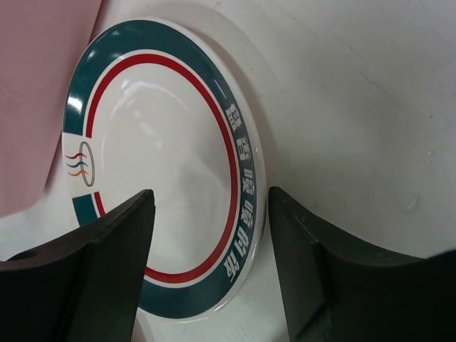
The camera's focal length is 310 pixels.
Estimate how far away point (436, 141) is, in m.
0.109
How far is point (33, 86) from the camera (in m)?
0.207
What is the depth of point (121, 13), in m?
0.203
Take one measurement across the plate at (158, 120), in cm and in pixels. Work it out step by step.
True size ~ 16.9 cm
Edges: (132, 20), (199, 317)
Size in the image = sqrt((199 - 132)**2 + (317 - 20)**2) = 304 px
